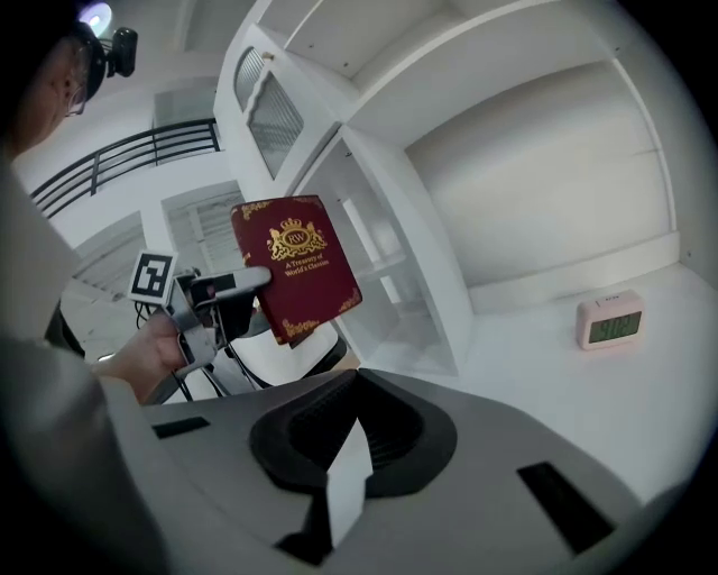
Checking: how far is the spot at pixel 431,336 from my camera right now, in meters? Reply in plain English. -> The distance between the lens and the spot at pixel 431,336 is 0.452 meters.
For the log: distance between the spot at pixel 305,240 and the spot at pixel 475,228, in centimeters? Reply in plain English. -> The Euclidean distance from the spot at pixel 305,240 to the spot at pixel 475,228 measures 41.7 centimeters.
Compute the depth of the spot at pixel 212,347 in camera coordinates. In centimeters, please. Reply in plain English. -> The spot at pixel 212,347 is at a depth of 16.4 centimeters.
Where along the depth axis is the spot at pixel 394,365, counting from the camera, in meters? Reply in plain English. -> From the viewpoint of this photo, the spot at pixel 394,365 is 0.426 meters away.
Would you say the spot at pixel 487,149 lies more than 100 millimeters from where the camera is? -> Yes
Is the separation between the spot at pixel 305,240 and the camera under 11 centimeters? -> No
